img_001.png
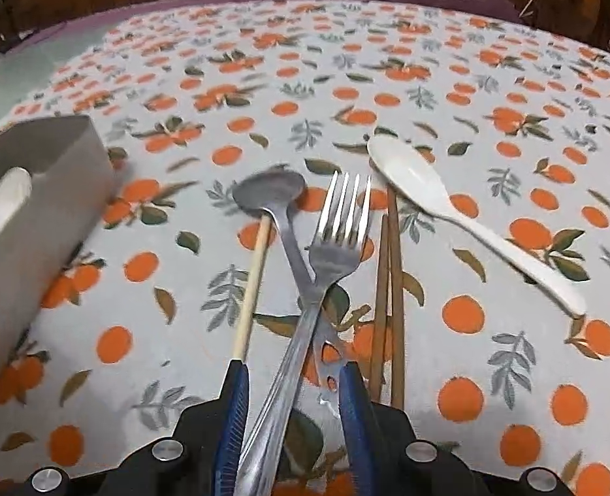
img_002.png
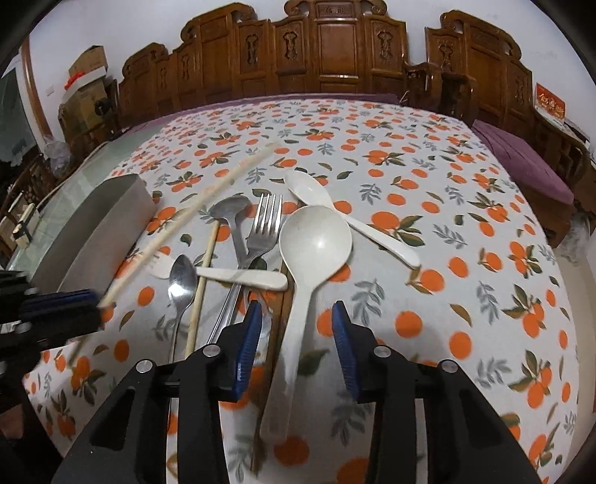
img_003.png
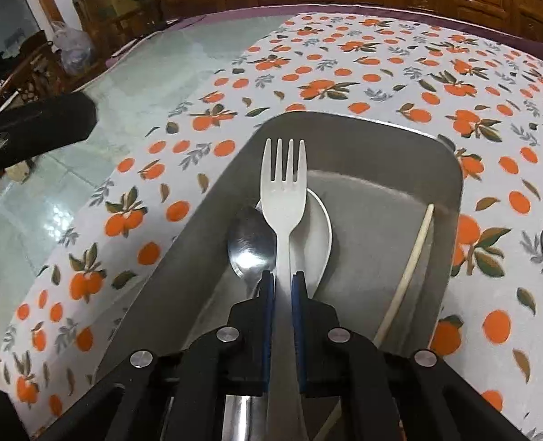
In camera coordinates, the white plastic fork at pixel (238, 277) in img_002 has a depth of 17 cm.
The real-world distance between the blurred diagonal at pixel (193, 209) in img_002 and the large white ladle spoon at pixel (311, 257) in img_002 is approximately 16 cm.
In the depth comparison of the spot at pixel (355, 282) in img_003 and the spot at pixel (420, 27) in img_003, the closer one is the spot at pixel (355, 282) in img_003.
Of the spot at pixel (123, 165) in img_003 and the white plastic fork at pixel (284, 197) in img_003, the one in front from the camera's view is the white plastic fork at pixel (284, 197) in img_003.
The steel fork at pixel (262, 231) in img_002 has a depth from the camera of 21 cm.
